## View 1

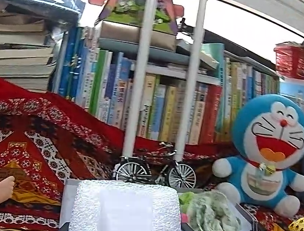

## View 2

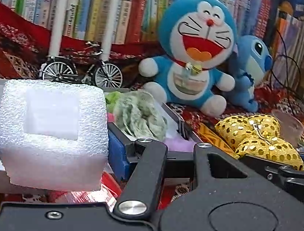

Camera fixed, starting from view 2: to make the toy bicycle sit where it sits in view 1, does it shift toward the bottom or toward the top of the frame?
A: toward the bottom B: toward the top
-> A
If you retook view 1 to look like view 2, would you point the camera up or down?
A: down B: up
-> A
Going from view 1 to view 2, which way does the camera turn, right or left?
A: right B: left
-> A
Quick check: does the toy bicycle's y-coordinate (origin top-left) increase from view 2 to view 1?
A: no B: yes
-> B
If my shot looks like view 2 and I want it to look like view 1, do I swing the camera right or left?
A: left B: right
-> A
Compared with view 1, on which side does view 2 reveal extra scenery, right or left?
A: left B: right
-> B
